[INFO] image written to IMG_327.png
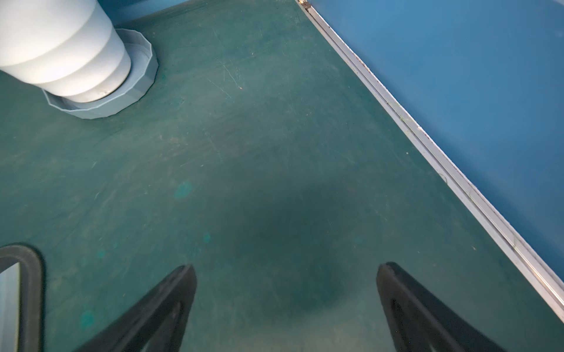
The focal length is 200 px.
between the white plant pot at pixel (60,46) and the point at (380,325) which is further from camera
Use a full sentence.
Looking at the white plant pot at pixel (60,46) and the point at (380,325), the one further back is the white plant pot at pixel (60,46).

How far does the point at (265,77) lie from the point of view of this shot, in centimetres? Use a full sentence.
The distance from the camera to the point at (265,77) is 26.3 centimetres.

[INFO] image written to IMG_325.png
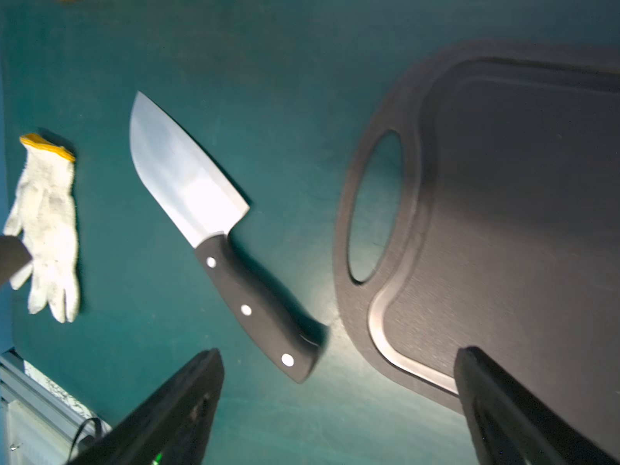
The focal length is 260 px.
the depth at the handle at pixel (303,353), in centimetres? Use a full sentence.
The handle at pixel (303,353) is at a depth of 18.8 centimetres.

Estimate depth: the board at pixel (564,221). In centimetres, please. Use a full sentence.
The distance from the camera to the board at pixel (564,221) is 12.9 centimetres.

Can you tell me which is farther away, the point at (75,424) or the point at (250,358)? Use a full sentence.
Of the point at (75,424) and the point at (250,358), the one farther from the camera is the point at (75,424).

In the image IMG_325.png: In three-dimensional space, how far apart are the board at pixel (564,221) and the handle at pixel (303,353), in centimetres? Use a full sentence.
As the crow flies, the board at pixel (564,221) to the handle at pixel (303,353) is 17.5 centimetres.

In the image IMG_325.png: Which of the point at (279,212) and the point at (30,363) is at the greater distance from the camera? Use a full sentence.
Looking at the point at (279,212) and the point at (30,363), the one further back is the point at (30,363).

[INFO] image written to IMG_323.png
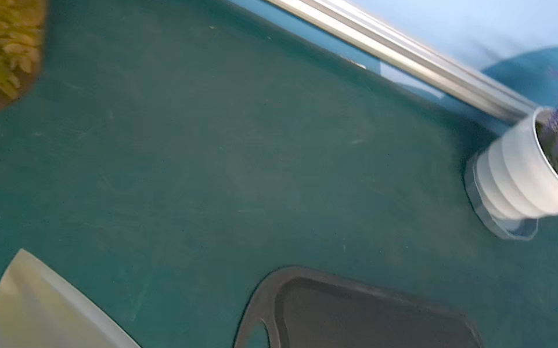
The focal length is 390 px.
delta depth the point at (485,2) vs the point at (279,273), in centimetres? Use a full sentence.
In this image, the point at (485,2) is behind the point at (279,273) by roughly 8.8 centimetres.

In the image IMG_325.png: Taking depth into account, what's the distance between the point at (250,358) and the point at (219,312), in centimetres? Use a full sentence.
From the point at (250,358) to the point at (219,312) it is 4.5 centimetres.

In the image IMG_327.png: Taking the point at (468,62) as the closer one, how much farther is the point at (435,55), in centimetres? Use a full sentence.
Measured from the camera, the point at (435,55) sits behind the point at (468,62) by 2.7 centimetres.

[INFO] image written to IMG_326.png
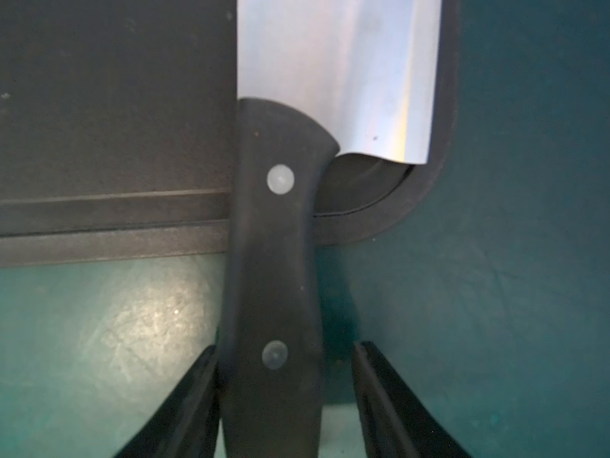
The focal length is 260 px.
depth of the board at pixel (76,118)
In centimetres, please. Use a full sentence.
Seen from the camera, the board at pixel (76,118) lies at a depth of 7.6 centimetres.

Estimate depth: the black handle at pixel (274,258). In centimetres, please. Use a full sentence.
From where the picture was taken, the black handle at pixel (274,258) is about 7.4 centimetres away.

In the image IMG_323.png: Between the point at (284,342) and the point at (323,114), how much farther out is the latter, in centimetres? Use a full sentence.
The depth of the point at (323,114) exceeds that of the point at (284,342) by 10.9 centimetres.

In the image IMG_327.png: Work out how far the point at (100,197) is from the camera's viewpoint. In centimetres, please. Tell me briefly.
The depth at the point at (100,197) is 20.2 centimetres.

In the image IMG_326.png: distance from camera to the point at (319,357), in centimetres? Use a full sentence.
Looking through the camera, the point at (319,357) is about 7.8 centimetres away.

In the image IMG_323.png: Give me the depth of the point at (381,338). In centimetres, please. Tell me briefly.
The depth of the point at (381,338) is 41.6 centimetres.

